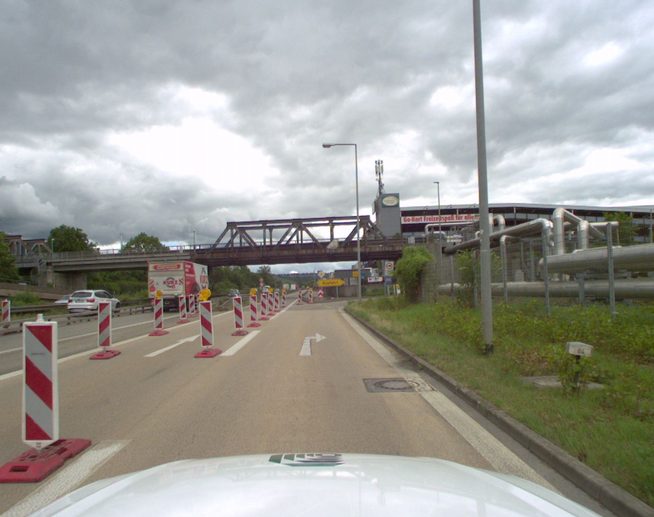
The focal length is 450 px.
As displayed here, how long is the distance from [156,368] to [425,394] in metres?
5.31

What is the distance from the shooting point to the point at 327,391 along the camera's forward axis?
647cm

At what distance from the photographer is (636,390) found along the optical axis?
559 centimetres

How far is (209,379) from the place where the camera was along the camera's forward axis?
23.9 ft

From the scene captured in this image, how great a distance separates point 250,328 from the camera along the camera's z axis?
16809mm

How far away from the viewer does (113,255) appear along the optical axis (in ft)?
215

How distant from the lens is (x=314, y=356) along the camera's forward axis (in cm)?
992

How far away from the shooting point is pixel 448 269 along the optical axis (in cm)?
2205

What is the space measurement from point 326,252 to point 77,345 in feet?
170

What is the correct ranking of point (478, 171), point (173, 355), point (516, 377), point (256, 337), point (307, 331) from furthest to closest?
1. point (307, 331)
2. point (256, 337)
3. point (173, 355)
4. point (478, 171)
5. point (516, 377)

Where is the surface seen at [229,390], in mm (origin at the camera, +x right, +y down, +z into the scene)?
(-1504, 1992, 6652)

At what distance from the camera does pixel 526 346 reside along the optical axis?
31.0ft

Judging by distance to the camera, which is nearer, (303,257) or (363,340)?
(363,340)

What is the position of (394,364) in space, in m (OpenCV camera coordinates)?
(1.30, 2.07, 8.78)

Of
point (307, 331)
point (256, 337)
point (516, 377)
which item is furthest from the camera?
point (307, 331)

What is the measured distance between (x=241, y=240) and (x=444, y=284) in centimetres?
5375

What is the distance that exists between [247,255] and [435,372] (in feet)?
191

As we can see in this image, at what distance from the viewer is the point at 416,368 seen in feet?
27.1

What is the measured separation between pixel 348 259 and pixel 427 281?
45.6 m

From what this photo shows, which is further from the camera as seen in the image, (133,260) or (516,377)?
(133,260)

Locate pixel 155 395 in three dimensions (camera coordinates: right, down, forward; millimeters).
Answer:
(-2529, 1978, 6269)

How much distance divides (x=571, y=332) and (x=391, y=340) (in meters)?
4.05

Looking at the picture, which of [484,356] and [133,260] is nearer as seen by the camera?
[484,356]
